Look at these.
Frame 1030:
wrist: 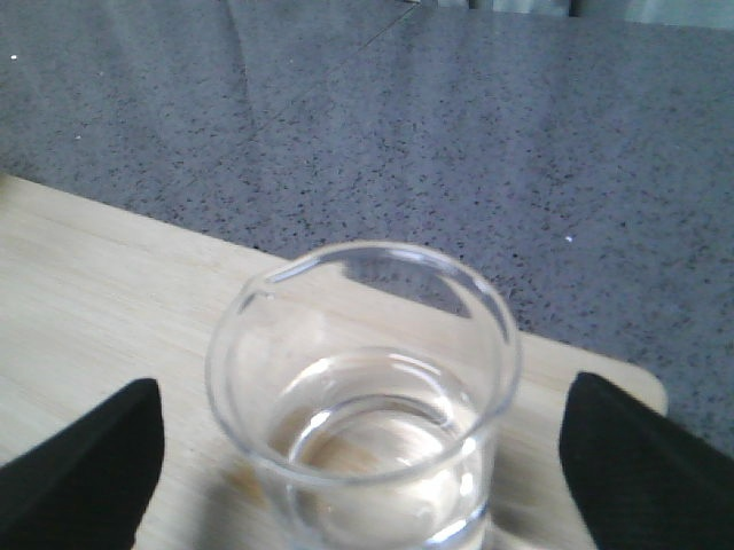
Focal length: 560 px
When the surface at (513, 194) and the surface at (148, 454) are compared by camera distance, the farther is the surface at (513, 194).
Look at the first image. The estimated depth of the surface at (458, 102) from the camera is 319 millimeters.
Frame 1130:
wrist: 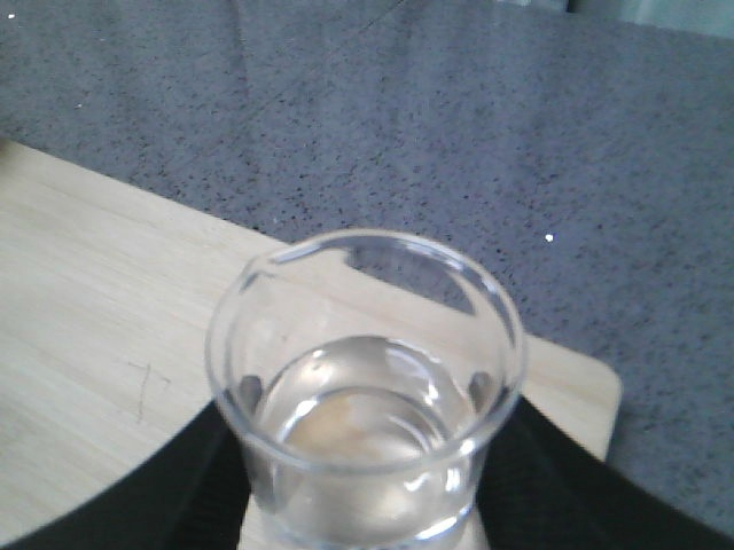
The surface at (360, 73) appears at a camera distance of 351 millimeters.
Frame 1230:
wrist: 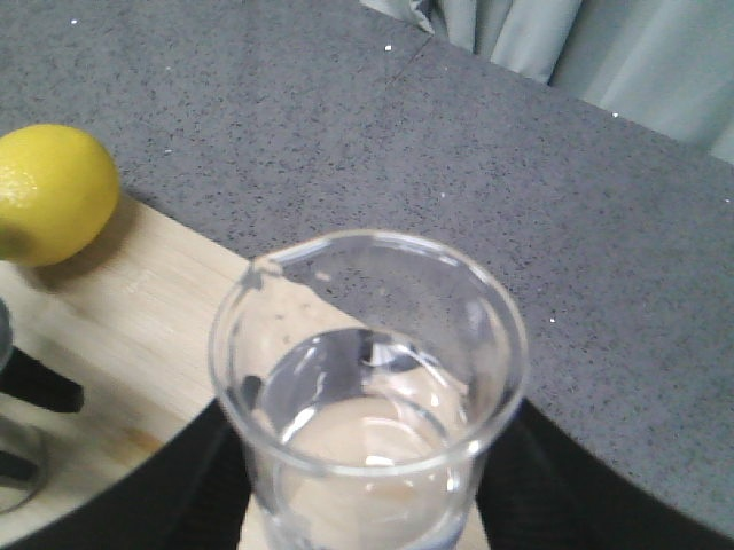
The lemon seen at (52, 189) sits 268 millimeters from the camera.
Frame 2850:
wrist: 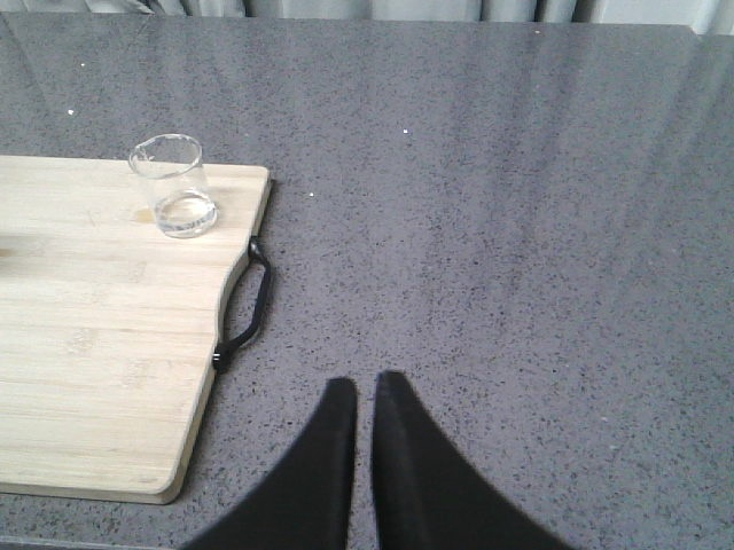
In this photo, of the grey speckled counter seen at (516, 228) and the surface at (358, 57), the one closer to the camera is the grey speckled counter seen at (516, 228).
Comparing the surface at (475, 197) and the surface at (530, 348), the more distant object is the surface at (475, 197).
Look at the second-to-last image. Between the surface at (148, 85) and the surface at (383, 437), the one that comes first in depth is the surface at (383, 437).
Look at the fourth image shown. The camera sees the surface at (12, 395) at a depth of 326 millimeters.
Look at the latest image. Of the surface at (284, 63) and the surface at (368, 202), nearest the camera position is the surface at (368, 202).
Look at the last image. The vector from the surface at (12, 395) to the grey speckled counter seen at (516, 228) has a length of 360 millimeters.
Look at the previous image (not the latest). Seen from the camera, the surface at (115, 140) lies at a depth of 392 millimeters.
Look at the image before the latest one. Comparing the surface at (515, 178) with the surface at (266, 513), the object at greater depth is the surface at (515, 178).
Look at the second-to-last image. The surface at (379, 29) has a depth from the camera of 527 millimeters.
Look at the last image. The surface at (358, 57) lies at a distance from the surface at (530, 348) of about 419 millimeters.
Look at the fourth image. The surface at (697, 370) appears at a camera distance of 355 millimeters.
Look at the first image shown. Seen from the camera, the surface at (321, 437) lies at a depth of 140 millimeters.
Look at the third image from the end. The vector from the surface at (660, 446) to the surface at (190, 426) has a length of 144 millimeters.
